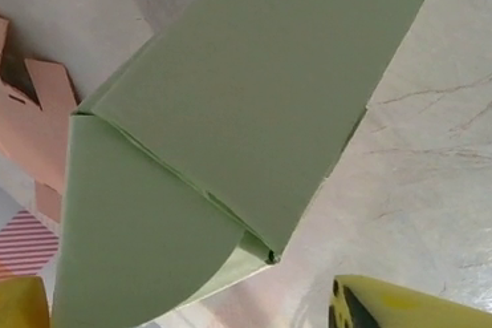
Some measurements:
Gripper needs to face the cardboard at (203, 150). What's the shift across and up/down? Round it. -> right 0 in; up 1 in
